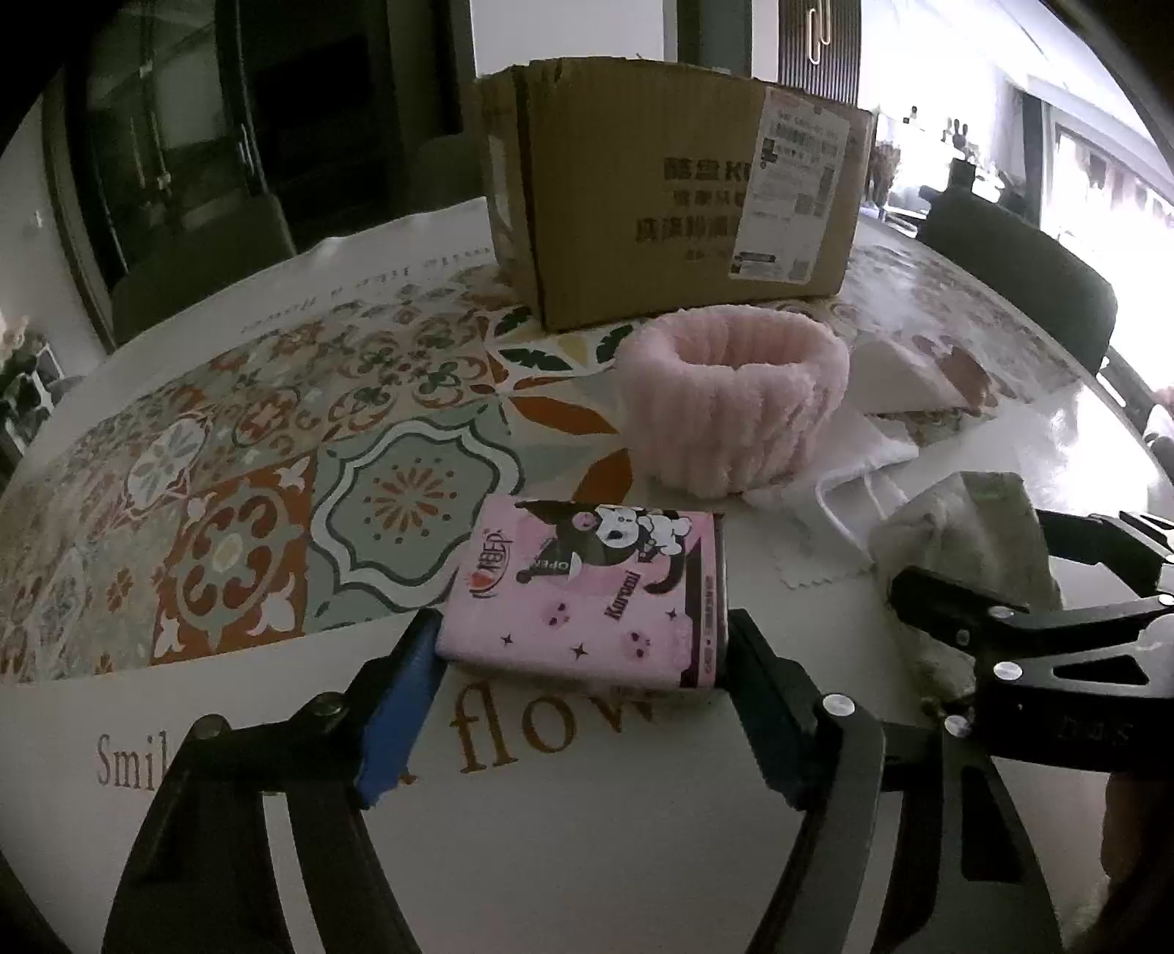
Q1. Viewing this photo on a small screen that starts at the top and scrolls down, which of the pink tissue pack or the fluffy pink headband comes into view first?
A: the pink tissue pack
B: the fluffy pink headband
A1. B

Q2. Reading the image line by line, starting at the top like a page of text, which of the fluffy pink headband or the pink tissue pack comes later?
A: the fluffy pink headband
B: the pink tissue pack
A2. B

